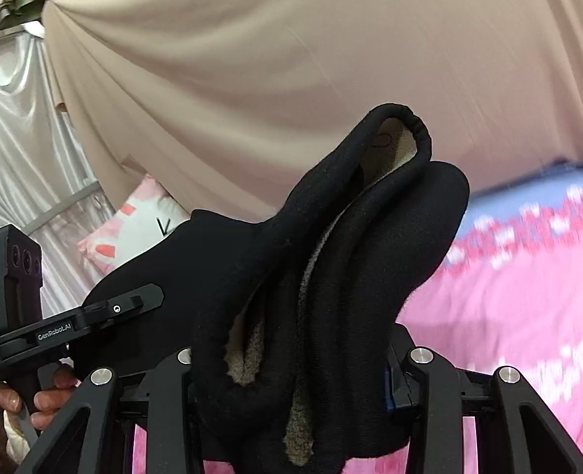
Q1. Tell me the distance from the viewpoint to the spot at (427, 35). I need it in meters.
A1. 0.327 m.

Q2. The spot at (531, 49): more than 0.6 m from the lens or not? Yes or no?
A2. No.

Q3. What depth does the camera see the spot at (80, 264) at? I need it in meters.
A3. 0.806 m.

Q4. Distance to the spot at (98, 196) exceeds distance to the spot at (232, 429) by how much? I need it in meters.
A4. 0.811 m.

